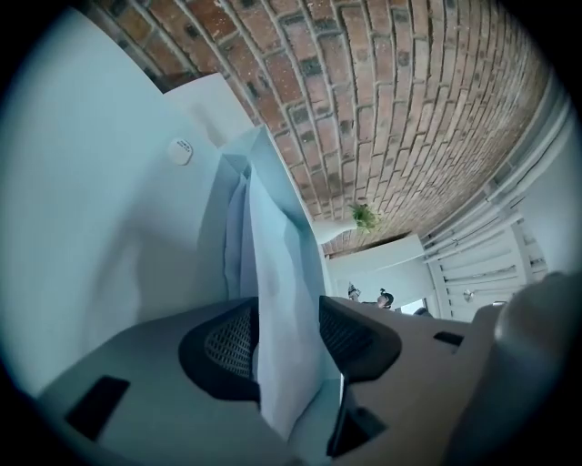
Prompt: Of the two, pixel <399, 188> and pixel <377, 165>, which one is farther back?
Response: pixel <399, 188>

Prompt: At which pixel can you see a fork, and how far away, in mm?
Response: Not found

